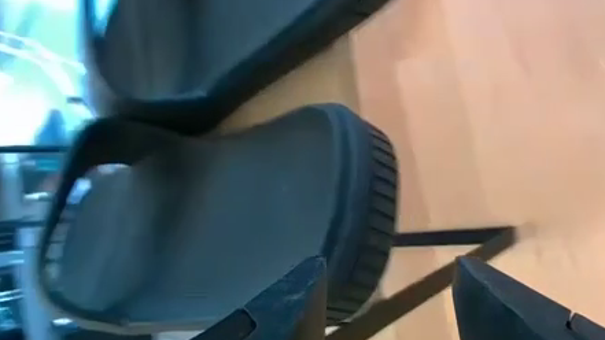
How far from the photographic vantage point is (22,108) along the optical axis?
3.958m

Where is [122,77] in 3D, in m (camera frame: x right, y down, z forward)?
(-0.086, -0.044, 0.228)

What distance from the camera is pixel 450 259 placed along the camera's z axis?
0.997ft

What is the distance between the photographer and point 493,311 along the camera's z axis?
0.254ft

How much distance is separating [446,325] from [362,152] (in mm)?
226

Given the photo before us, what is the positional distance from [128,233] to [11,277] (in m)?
3.273

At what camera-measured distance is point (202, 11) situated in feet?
0.667

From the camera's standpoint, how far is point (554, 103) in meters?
0.250

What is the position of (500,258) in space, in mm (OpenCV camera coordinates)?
(130, 58, 277)

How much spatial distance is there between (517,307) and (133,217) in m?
0.184

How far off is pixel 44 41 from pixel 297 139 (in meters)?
4.222

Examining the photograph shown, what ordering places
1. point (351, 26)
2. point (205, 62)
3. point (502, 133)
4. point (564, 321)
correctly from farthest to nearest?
point (502, 133) → point (205, 62) → point (351, 26) → point (564, 321)

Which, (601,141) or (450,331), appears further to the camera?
(450,331)

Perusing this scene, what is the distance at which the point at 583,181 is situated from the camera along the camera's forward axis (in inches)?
9.39

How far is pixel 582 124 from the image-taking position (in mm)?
239

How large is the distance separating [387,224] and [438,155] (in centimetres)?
19.6

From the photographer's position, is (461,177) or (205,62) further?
(461,177)

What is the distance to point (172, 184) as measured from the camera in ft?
0.693

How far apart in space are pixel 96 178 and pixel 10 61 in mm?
4695

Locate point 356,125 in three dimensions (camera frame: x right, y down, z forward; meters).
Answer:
(0.017, -0.014, 0.138)

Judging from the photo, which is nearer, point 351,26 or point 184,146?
point 351,26

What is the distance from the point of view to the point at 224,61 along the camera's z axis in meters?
0.190

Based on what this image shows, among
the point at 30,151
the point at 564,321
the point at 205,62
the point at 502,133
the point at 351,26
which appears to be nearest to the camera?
the point at 564,321
